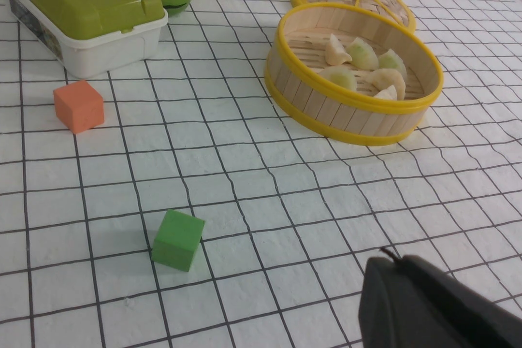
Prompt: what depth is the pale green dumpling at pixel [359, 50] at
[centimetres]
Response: 61.0 centimetres

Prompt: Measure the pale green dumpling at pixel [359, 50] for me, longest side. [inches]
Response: 2.0 inches

